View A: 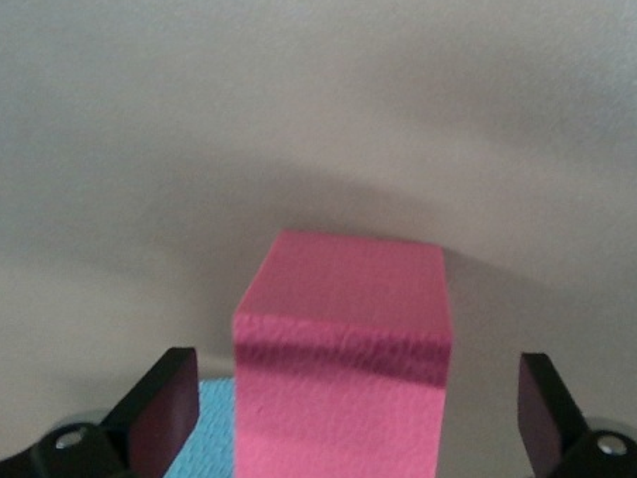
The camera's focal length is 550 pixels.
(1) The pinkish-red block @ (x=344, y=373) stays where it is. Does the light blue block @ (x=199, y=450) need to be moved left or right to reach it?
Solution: Right
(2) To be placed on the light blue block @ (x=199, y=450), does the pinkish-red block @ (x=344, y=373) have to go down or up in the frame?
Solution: Down
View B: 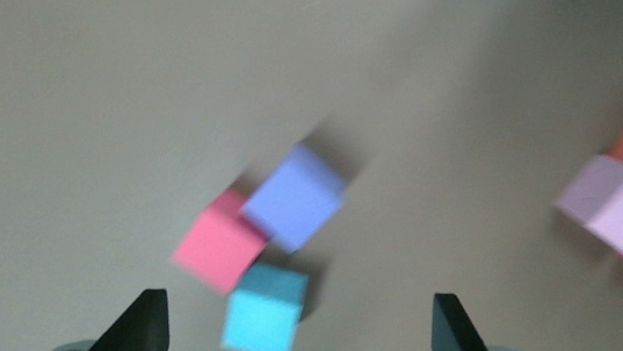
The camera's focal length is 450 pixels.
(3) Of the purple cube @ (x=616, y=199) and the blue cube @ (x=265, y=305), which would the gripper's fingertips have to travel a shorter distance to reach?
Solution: The blue cube
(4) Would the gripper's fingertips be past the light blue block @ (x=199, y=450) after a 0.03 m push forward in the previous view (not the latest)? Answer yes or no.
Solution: Yes
